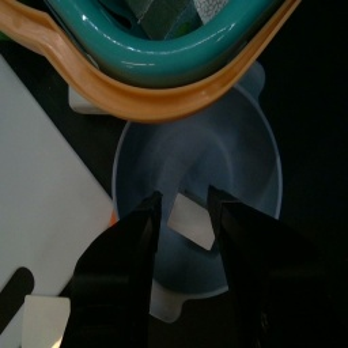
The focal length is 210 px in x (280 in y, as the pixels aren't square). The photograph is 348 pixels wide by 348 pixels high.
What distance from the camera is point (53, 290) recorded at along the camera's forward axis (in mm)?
205

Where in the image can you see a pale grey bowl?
(252,150)

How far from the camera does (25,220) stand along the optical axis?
205 mm

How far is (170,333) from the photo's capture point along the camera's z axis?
219 millimetres

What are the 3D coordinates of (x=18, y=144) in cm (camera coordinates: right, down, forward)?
(-14.9, -2.2, 20.3)

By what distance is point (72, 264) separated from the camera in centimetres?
20.5

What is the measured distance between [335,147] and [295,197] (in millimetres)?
54

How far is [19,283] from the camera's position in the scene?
206 mm

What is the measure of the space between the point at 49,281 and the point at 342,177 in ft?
0.98

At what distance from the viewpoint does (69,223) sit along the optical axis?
204 mm

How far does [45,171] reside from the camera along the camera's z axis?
20.4 centimetres

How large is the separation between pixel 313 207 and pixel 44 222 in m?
0.27

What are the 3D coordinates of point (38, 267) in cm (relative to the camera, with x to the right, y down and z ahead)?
(-13.1, 6.8, 20.6)

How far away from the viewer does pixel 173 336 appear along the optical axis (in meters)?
0.22

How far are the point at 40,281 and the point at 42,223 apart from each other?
0.04 metres
